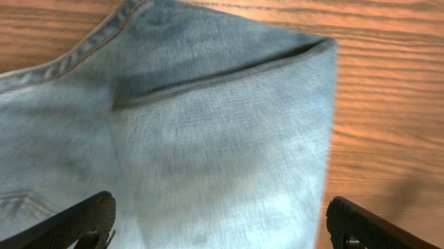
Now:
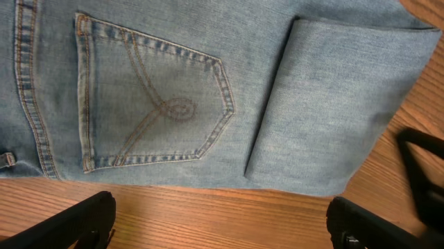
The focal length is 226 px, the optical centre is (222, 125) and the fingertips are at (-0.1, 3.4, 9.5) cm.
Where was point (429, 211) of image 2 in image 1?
out of view
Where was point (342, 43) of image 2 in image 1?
[185, 119]
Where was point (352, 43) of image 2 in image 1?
[199, 114]
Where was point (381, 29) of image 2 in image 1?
[231, 80]
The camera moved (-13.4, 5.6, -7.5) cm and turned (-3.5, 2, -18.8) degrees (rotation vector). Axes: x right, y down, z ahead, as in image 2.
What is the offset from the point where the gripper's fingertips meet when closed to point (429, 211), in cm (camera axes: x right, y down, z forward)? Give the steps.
Same point in image 1: out of view, so can't triangulate
Depth ≈ 18.4 cm
Right of the camera ≈ 17.0 cm
Down from the camera ≈ 7.2 cm
From the fingertips = (right, down, depth) - fingertips = (17.0, 7.2, 18.4) - (-0.1, 3.4, 9.5) = (17.1, 3.8, 8.9) cm
Would the fingertips close on that exact spot? no
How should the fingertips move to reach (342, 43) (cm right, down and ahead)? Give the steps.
Same point in image 1: (185, 119)
Lens distortion: small
With the camera's turn undone = (185, 119) rotated by (3.5, -2, 18.8) degrees = (183, 92)
Disparity in x = 183 - 342 = -159 px
Pixels from centre = 183 - 222 = -39 px
Depth = (focal length · move right - pixels from centre · move ahead) / disparity = (226 · (-13.4) - (-39) · (-7.5)) / (-159) = (-3028.4 - 292.5) / (-159) = -3320.9 / (-159) = 20.9 cm
Right of the camera = (x - centre x) · depth / focal length = (342 - 222) · 20.9 / 226 = 11.1 cm
Down from the camera = (y - centre y) · depth / focal length = (43 - 125) · 20.9 / 226 = -7.6 cm
From the fingertips = (right, down, depth) - fingertips = (11.1, -7.6, 20.9) - (-0.1, 3.4, 9.5) = (11.2, -11.0, 11.4) cm
Would the fingertips close on that exact spot? no
